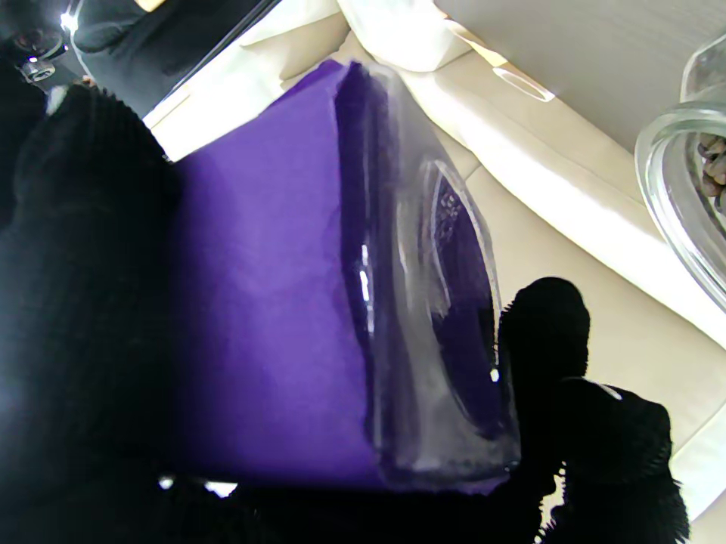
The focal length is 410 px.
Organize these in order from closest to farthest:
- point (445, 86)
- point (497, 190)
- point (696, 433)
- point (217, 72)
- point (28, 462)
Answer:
point (28, 462), point (696, 433), point (497, 190), point (445, 86), point (217, 72)

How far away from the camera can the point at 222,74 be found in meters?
0.914

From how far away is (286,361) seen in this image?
0.201 feet

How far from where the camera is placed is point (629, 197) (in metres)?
0.437

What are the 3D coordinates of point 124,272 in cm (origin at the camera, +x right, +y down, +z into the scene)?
(-3.8, 0.0, 6.5)

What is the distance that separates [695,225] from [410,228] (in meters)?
0.127

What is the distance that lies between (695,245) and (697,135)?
0.154 ft

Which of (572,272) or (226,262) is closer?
(226,262)

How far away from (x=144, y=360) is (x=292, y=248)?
2.9cm

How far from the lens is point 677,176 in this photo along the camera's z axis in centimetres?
13.3

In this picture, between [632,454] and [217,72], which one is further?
[217,72]

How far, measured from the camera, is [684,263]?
0.150m

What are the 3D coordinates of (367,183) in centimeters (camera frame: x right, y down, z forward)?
(0.1, -1.3, 6.5)

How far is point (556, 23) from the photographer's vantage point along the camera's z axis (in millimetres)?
483

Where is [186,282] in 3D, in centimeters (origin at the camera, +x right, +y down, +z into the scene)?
(-3.1, 0.2, 7.2)

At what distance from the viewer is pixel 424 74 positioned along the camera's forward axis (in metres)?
0.746

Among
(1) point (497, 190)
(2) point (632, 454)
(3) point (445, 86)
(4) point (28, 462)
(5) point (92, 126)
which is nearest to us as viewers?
(4) point (28, 462)

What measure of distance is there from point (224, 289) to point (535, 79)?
0.695 metres

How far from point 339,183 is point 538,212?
47.5cm

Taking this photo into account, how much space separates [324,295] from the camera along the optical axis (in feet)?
0.201

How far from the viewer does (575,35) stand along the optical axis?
0.460 metres

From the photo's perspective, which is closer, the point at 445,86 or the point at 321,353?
the point at 321,353

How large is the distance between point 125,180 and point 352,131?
4.0 centimetres
